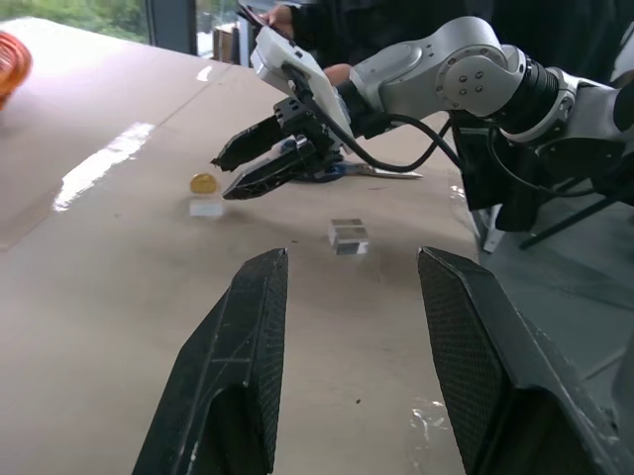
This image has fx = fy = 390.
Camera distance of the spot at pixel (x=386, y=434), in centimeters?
I'd say 22.5 cm.

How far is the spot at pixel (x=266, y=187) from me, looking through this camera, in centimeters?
The depth is 34.4 cm.

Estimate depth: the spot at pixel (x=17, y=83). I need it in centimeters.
It's 40.5 cm away.

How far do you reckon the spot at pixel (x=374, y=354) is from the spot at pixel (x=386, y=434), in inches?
Approximately 2.1 in.

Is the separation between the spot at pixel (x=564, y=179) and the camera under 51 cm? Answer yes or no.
Yes

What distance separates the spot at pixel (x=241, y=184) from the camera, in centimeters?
I'd estimate 34.5 cm.

